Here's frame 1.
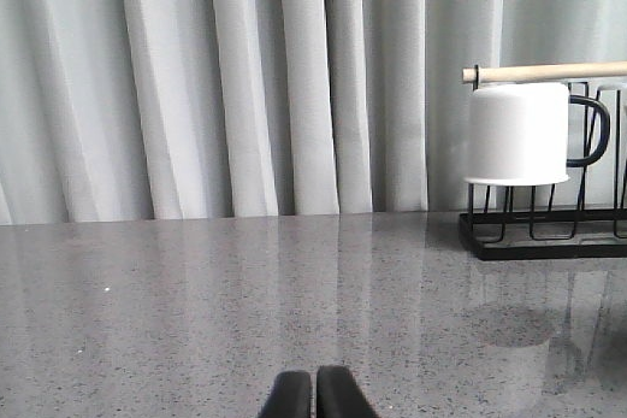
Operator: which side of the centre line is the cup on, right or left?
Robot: right
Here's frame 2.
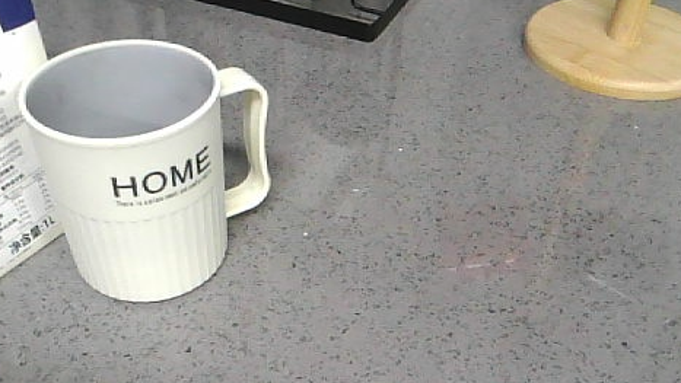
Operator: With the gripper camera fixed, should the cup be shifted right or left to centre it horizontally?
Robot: right
